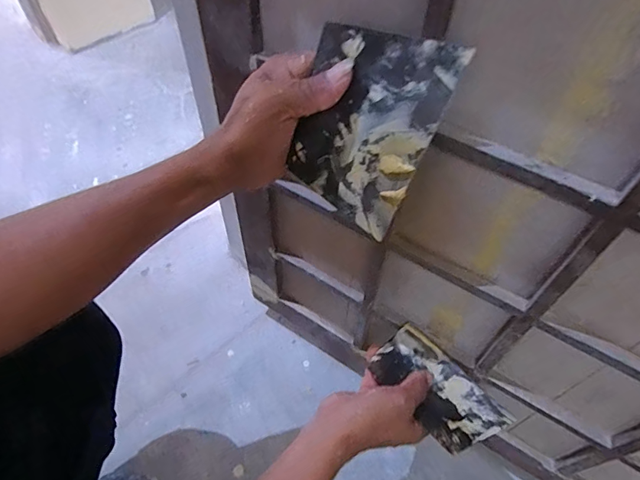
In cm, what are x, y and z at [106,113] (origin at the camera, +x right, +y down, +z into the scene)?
(-52.8, -31.3, 106.1)

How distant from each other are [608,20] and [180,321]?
0.705 m

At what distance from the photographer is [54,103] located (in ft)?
3.523

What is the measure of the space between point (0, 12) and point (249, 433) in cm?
140.5

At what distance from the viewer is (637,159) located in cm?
25.2

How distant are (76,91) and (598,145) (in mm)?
1197

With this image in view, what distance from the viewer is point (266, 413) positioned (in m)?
0.662

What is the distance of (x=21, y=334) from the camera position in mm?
311

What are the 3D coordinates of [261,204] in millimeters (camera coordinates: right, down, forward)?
(-70, -43, 510)

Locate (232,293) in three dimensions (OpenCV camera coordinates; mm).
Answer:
(-160, 97, 782)

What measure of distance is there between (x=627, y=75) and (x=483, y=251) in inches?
6.92

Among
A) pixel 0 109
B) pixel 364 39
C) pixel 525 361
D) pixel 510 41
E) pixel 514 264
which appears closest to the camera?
pixel 510 41

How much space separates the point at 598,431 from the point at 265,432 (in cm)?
43.1

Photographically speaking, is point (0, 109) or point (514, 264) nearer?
point (514, 264)

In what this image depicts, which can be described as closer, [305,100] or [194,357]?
[305,100]

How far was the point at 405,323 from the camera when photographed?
51.1 centimetres

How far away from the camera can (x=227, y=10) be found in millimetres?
338

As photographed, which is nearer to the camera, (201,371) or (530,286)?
(530,286)

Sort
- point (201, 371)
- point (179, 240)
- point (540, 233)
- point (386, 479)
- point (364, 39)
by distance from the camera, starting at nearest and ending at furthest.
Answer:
1. point (364, 39)
2. point (540, 233)
3. point (386, 479)
4. point (201, 371)
5. point (179, 240)

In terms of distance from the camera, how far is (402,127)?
0.294m

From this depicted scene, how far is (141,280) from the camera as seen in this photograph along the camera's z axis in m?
0.796

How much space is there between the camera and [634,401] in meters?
0.392

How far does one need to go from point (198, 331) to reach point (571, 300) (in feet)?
1.896
